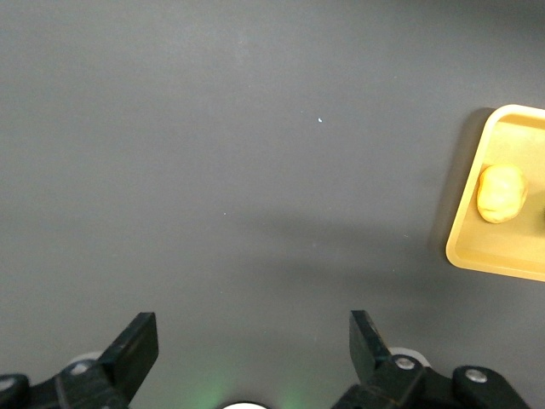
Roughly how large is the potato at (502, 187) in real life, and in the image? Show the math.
Real size ≈ 8.8 cm
Opposite edges: (502, 164), (502, 221)
Size in the image = 221 − 164 = 57 px
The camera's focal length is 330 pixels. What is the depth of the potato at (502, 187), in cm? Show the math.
Depth = focal length × real size ÷ size in the image = 330 × 8.8 ÷ 57 = 50.9 cm
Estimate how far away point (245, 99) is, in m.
0.508
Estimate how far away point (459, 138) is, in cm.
52.1
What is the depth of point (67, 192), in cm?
54.7
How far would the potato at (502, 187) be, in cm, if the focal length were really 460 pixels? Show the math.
Depth = focal length × real size ÷ size in the image = 460 × 8.8 ÷ 57 = 71.0 cm
